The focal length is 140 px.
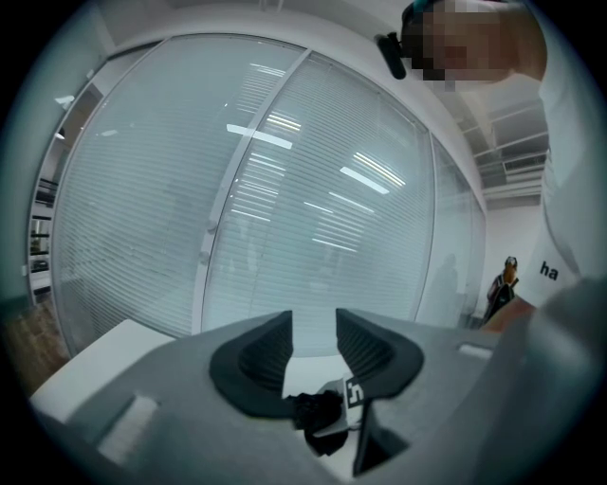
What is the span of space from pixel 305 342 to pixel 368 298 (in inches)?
13.54

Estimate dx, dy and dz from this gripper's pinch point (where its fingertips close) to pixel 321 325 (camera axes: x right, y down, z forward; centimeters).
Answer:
(5.4, 27.9, 41.1)

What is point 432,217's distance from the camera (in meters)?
0.855

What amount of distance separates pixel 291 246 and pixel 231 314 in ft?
0.999

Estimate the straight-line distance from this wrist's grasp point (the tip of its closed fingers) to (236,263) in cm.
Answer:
38.8

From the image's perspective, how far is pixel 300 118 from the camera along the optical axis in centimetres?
47.6

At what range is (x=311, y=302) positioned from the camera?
20.30 inches

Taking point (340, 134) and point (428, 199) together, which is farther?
point (428, 199)

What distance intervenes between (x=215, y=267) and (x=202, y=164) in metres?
0.334

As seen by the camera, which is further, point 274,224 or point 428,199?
point 428,199

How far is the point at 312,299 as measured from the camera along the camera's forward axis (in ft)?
1.698

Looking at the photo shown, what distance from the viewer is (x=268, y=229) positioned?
0.458 m

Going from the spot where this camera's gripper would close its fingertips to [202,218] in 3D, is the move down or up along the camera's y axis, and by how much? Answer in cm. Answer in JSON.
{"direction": "up", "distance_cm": 12.7}

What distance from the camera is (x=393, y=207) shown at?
0.671m

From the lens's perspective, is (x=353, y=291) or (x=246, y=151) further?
(x=353, y=291)

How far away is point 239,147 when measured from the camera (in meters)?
0.405

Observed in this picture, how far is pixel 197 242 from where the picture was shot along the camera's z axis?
374 millimetres

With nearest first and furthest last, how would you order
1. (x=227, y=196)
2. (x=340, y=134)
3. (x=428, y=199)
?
(x=227, y=196) → (x=340, y=134) → (x=428, y=199)

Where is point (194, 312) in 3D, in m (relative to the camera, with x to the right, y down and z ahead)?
(-0.343, 0.216, 0.349)

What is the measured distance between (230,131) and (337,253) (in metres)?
0.598

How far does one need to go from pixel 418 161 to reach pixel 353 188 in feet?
2.480

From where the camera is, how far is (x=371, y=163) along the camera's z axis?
615 mm

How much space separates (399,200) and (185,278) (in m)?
1.009

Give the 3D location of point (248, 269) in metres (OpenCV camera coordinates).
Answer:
(-0.185, 0.088, 0.437)

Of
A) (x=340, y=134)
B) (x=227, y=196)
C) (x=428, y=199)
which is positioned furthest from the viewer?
(x=428, y=199)

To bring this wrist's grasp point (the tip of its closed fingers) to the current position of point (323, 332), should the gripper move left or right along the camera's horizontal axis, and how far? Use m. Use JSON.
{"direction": "right", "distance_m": 0.063}

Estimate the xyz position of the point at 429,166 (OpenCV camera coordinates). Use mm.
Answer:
(997, -620, 870)
